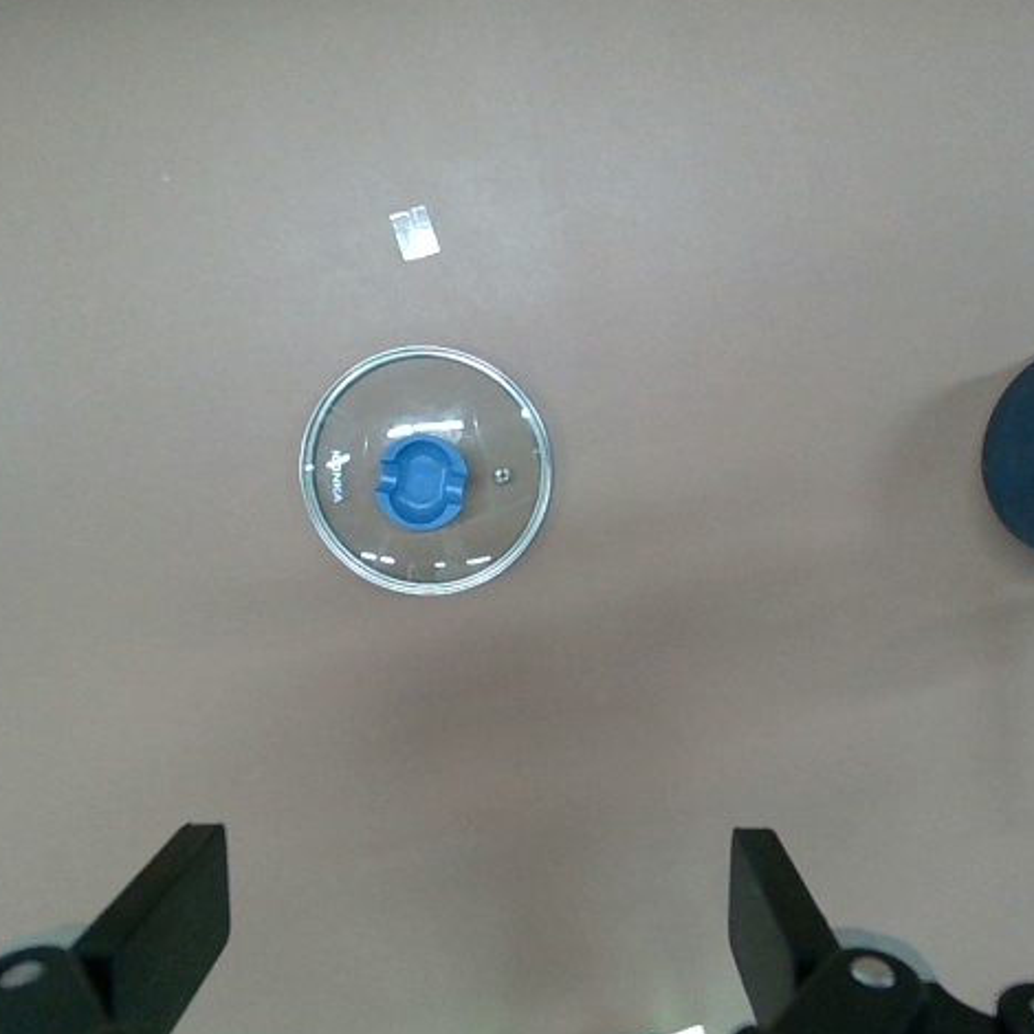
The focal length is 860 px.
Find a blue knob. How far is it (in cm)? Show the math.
Position in the image: (421, 489)
Opposite edges: (412, 529), (431, 437)
Apparent size = √((431 - 412)² + (529 - 437)²) = 94 px
Physical size ≈ 6.0 cm
Distance = focal length × physical size / apparent size = 860 × 6.0 / 94 = 54.9 cm
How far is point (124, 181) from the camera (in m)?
0.54
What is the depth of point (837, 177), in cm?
56.1
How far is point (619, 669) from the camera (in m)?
0.62
